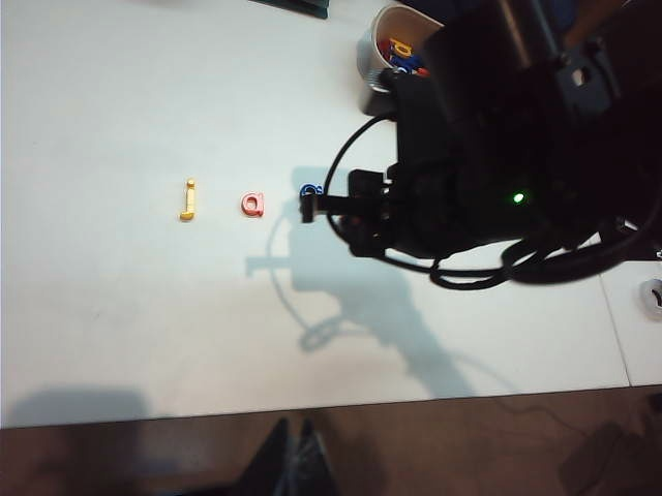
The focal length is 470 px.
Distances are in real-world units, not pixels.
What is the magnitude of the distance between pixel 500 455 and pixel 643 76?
80.6 cm

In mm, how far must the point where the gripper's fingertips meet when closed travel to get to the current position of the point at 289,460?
5

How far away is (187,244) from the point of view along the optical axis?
17.07 inches

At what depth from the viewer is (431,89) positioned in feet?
1.033

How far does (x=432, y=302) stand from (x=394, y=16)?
35.9cm

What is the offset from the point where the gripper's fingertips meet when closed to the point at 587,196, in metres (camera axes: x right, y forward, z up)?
(0.106, 0.090, 0.058)

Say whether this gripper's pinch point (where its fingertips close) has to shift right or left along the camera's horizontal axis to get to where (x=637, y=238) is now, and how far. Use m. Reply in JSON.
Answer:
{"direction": "right", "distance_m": 0.118}

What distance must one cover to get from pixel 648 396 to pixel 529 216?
130.4cm

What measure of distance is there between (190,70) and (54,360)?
1.034ft

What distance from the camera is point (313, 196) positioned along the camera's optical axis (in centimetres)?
28.4

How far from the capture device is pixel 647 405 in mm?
1231

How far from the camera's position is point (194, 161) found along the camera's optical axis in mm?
466

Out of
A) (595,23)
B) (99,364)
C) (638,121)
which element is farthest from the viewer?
(595,23)

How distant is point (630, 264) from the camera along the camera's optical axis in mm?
630

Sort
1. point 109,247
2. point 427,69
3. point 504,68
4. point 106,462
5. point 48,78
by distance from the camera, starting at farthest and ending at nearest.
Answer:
point 106,462 → point 48,78 → point 109,247 → point 427,69 → point 504,68

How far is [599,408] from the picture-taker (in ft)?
3.866

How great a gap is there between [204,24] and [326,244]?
288 millimetres

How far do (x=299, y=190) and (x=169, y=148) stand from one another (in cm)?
13.4

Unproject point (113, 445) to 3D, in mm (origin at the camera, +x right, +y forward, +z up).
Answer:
(-392, 816, -340)

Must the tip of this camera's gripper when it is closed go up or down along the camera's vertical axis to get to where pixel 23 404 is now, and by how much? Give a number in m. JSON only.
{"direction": "down", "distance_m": 0.078}

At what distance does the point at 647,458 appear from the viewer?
3.927ft

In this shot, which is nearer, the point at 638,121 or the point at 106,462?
the point at 638,121

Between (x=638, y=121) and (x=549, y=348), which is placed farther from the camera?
(x=549, y=348)

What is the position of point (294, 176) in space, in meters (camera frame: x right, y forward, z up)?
(-0.049, 0.499, 0.078)

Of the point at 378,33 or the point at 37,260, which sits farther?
the point at 378,33

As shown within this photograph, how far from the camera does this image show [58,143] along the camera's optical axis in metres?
0.427

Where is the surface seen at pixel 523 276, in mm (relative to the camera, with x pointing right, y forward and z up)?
(88, 226, -13)
